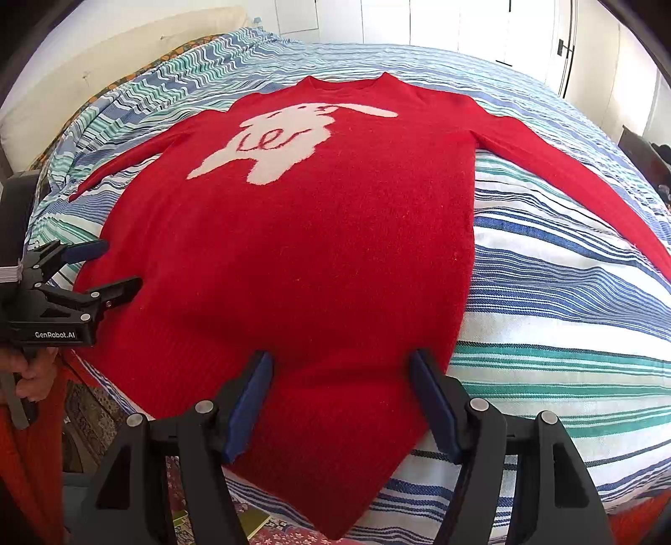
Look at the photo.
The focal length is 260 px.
> I want to know how far the striped bedspread near (545, 294) is from point (379, 264).
A. 4.6 cm
B. 9.0 cm
B. 9.0 cm
> how far point (438, 322) from point (352, 83)
A. 90.6 cm
B. 42.1 cm
B. 42.1 cm
> How far does the camera sit from the striped bedspread near (545, 294)?
A. 5.6 cm
B. 10.1 cm
B. 10.1 cm
> in the picture how much farther away point (374, 198) is than point (356, 416)
A. 5.6 cm
B. 1.1 cm
C. 1.9 cm
D. 3.3 cm
A. 5.6 cm
> Distance of point (352, 83) from the lens?
A. 49.5 cm
B. 22.0 cm
C. 33.0 cm
C. 33.0 cm
> Point (176, 131) — depth?
A. 66.7 cm
B. 30.9 cm
C. 14.4 cm
B. 30.9 cm
> Work out whether point (438, 322) or point (197, 211) is the more distant one.
A. point (438, 322)
B. point (197, 211)
B. point (197, 211)
